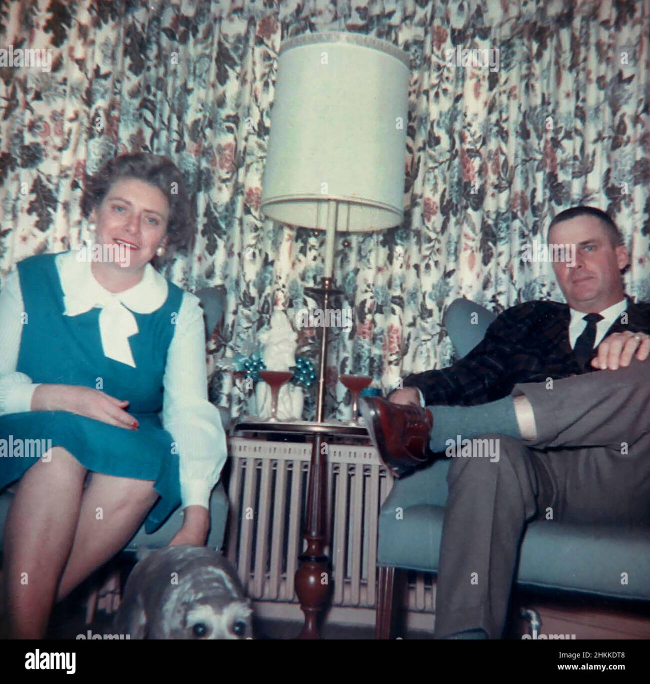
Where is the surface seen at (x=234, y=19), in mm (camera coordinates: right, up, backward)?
(-343, 1215, -2582)

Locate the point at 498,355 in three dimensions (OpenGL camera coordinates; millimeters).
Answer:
(489, -38, -1931)

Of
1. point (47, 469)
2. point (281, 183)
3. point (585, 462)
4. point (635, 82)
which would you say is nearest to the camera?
point (47, 469)

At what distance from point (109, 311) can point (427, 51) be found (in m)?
1.69

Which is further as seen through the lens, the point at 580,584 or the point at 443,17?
the point at 443,17

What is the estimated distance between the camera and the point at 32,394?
1372 millimetres

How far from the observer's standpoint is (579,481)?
1.54m

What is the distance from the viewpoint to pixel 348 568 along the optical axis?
7.16 feet

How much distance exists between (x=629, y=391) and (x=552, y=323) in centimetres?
58

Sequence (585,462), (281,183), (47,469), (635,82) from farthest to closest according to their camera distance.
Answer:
(635,82) → (281,183) → (585,462) → (47,469)

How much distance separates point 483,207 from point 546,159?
0.29 m

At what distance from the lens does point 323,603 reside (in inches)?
73.2

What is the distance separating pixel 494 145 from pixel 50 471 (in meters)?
1.96

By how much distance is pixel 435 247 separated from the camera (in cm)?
254

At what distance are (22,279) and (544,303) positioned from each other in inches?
55.7

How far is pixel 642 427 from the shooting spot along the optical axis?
1.44 m

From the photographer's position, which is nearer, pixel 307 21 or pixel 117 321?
pixel 117 321

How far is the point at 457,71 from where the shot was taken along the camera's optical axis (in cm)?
258

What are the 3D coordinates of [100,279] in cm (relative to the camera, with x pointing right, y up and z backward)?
(-53, 15, -161)

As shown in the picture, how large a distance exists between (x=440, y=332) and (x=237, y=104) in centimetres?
113

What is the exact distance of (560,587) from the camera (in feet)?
4.53
